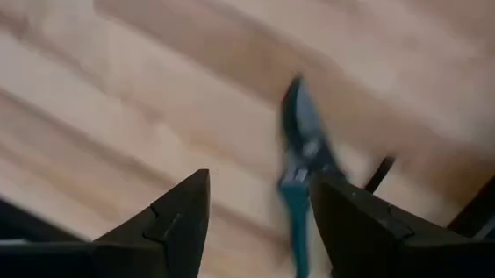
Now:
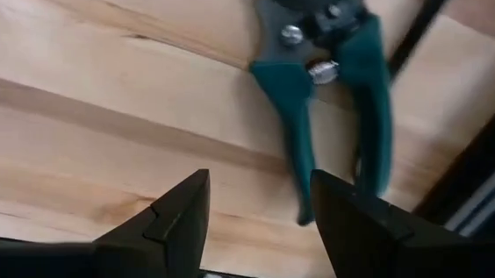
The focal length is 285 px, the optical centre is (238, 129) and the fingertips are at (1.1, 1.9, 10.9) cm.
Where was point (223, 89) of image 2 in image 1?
[259, 192]
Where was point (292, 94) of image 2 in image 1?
[299, 204]
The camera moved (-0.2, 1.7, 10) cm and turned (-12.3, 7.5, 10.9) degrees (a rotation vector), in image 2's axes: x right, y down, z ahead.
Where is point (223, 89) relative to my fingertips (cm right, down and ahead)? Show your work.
Match in image 1: (259, 192)
Lens distortion: small
Without the rotation = (259, 192) rotated by (12.3, -7.5, -10.9) degrees = (227, 129)
Shift in y = 129 - 89 = 40 px
Pixels from centre = 129 - 129 = 0 px
Depth = (focal length * move down - pixels from centre * move ahead) / shift = (285 * 1.7 - 0 * 10) / 40 = (484.5 - 0) / 40 = 484.5 / 40 = 12.1 cm
Right of the camera = (x - centre x) * depth / focal length = (223 - 238) * 12.1 / 285 = -0.6 cm
Down from the camera = (y - centre y) * depth / focal length = (89 - 129) * 12.1 / 285 = -1.7 cm
From the fingertips = (right, down, depth) - fingertips = (-0.6, -1.7, 12.1) - (1.1, 1.9, 10.9) = (-1.7, -3.6, 1.2) cm
Would the fingertips close on that exact spot? no
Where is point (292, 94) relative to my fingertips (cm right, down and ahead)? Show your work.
Match in image 1: (299, 204)
Lens distortion: small
Without the rotation = (299, 204) rotated by (12.3, -7.5, -10.9) degrees = (266, 132)
Shift in y = 132 - 94 = 38 px
Pixels from centre = 132 - 129 = 3 px
Depth = (focal length * move down - pixels from centre * move ahead) / shift = (285 * 1.7 - 3 * 10) / 38 = (484.5 - 30) / 38 = 454.5 / 38 = 12.0 cm
Right of the camera = (x - centre x) * depth / focal length = (292 - 238) * 12.0 / 285 = 2.3 cm
Down from the camera = (y - centre y) * depth / focal length = (94 - 129) * 12.0 / 285 = -1.5 cm
From the fingertips = (right, down, depth) - fingertips = (2.3, -1.5, 12.0) - (1.1, 1.9, 10.9) = (1.2, -3.4, 1.1) cm
Would the fingertips close on that exact spot? no
